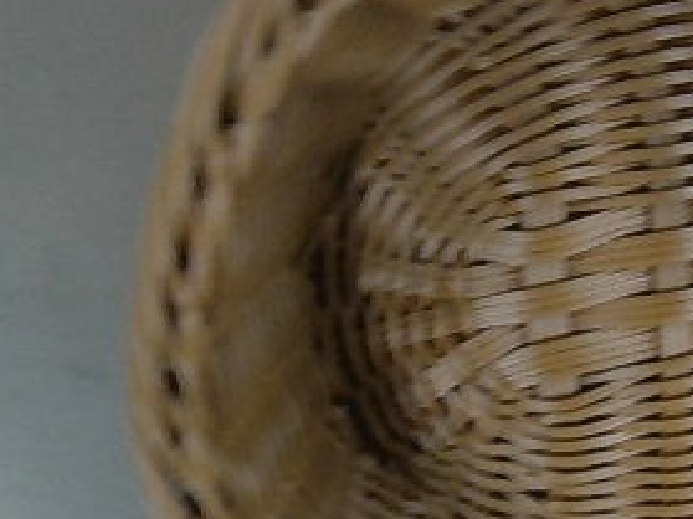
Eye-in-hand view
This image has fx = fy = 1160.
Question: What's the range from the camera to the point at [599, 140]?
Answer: 28.1 centimeters

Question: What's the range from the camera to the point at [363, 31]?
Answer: 23.7 centimeters

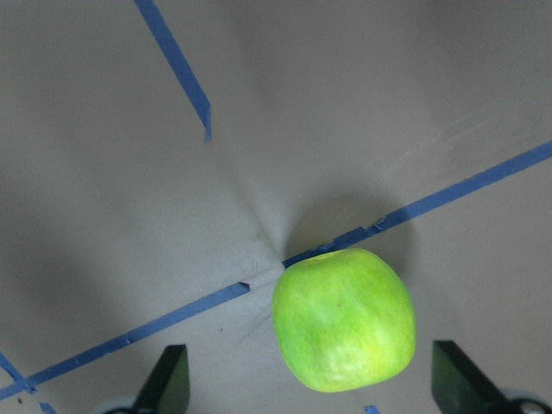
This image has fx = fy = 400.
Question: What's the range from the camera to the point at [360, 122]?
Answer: 23.8 centimeters

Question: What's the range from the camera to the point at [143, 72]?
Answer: 23.5 centimeters

